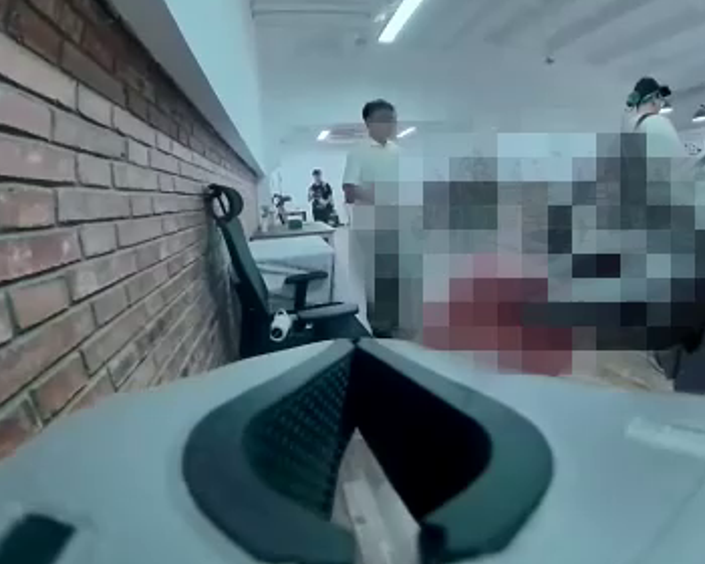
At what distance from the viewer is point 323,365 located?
98 mm

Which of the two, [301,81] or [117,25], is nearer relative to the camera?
[117,25]

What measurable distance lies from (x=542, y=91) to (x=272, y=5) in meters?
4.476

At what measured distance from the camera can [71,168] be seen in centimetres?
35.4

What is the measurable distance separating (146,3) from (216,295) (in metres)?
1.181

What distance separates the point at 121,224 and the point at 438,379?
0.690 m

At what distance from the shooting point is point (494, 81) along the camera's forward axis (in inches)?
154.78

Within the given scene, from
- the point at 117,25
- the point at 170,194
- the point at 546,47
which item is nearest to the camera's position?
the point at 117,25

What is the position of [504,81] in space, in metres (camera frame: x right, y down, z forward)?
(2.570, -3.132, 3.931)

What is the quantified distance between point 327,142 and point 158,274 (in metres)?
4.772

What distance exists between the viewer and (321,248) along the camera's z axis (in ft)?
6.340

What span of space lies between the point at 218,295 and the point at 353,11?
3.388 meters

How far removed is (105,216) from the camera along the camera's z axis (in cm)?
47.3

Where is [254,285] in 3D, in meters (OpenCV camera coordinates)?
(-0.413, 0.022, 1.272)

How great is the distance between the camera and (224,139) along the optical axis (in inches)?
61.74

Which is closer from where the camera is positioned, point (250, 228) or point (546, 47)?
point (250, 228)

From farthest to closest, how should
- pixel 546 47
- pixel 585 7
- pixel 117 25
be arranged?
pixel 546 47, pixel 585 7, pixel 117 25

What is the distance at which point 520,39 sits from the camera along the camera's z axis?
3366mm

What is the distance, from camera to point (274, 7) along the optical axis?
2.337m

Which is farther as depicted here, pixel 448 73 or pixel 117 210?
pixel 448 73

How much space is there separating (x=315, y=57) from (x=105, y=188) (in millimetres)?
4299

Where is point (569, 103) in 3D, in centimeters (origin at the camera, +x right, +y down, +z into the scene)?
(377.2, -279.4, 392.4)

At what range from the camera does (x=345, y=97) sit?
3.996m
